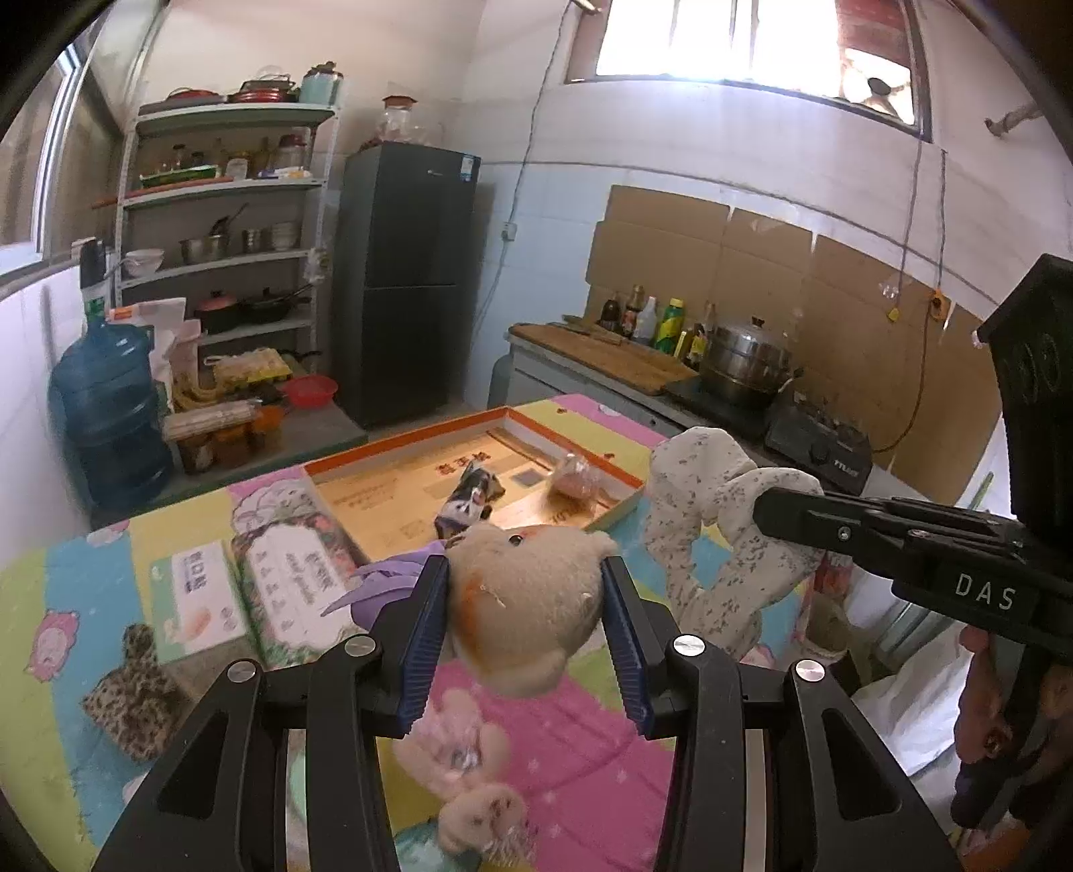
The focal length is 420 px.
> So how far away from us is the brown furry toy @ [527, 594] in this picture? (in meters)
~0.10 m.
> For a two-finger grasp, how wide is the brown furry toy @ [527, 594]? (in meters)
~0.04 m.
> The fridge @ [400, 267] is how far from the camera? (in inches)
~70 in.
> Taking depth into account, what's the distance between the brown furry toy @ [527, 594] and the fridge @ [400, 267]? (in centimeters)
~204 cm.
